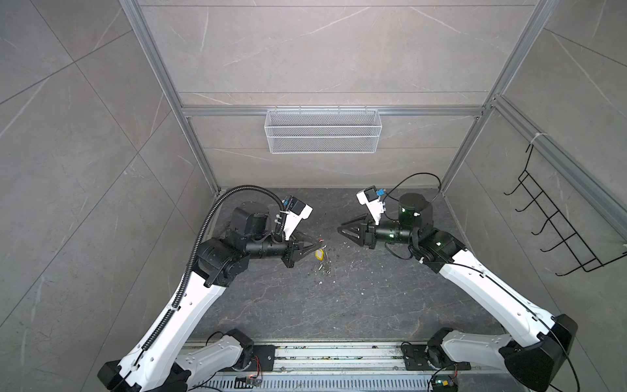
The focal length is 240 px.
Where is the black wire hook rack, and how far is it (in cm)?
(568, 234), 66.1 cm
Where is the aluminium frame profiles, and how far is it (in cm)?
(498, 103), 87.3 cm
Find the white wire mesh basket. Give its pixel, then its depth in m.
(337, 134), 0.900 m
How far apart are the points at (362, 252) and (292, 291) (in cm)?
32.8
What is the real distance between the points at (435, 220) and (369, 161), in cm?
41.2
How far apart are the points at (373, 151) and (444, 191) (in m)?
0.560
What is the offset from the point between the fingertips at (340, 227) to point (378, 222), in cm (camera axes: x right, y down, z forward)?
9.3, -1.7, -5.5
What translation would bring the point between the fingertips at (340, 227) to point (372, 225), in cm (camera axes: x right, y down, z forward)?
7.0, -1.1, -8.5
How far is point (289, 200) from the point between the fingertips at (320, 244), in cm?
15.5
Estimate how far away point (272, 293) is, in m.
0.890
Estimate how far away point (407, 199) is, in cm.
53.8
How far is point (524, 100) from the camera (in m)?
0.795
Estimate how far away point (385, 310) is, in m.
0.853
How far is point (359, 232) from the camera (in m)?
0.602
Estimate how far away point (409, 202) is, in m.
0.527
